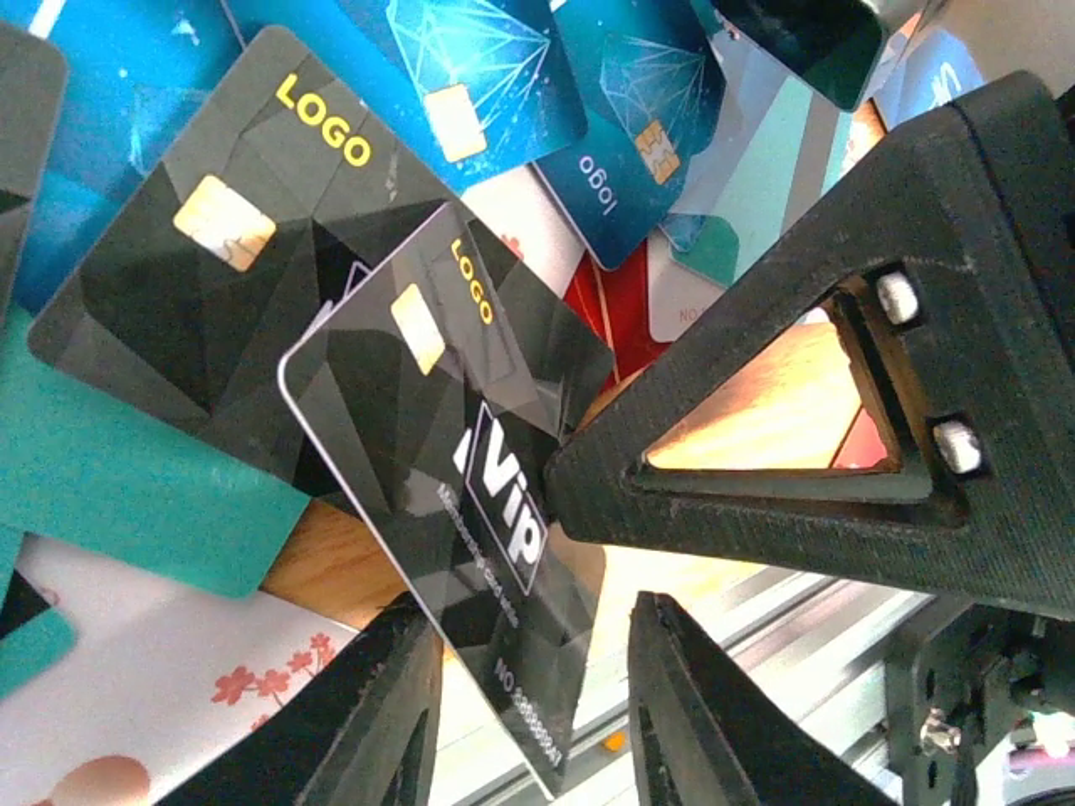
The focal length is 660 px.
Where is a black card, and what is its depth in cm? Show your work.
Position in the image: (286, 192)
Endpoints: (177, 425), (346, 87)
Apparent size = sqrt((346 - 177)^2 + (425 - 87)^2) = 378 px
Real size: about 5.4 cm
Distance from the camera = focal length * real size / apparent size = 660 * 5.4 / 378 = 9.4 cm
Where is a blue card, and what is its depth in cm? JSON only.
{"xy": [467, 79], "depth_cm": 10.8}
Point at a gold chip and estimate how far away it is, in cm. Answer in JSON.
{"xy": [219, 219], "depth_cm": 8.9}
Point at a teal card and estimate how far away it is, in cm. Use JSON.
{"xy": [98, 477], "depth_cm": 8.9}
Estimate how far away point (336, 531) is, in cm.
11.1
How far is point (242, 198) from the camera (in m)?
0.09
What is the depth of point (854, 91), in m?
0.12
